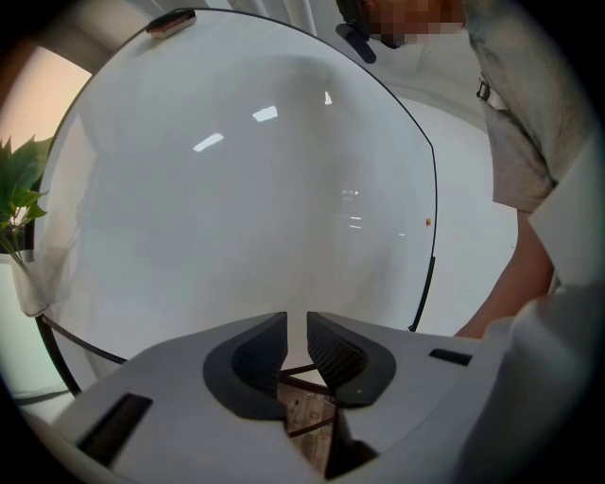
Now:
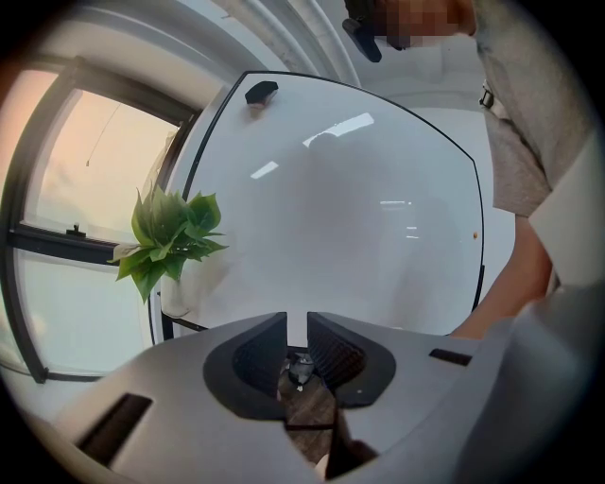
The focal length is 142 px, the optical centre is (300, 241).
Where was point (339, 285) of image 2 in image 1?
[203, 285]
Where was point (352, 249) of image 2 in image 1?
[224, 219]
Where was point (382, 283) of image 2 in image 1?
[286, 281]
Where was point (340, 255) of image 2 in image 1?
[201, 230]
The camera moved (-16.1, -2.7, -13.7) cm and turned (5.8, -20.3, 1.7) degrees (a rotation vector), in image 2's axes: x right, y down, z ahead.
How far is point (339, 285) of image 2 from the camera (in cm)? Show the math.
Same point in image 1: (203, 285)
Lens distortion: too large to triangulate
Estimated depth ≈ 33.3 cm
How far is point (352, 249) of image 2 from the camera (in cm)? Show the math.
Same point in image 1: (224, 219)
Lens distortion: too large to triangulate
Estimated depth ≈ 33.8 cm
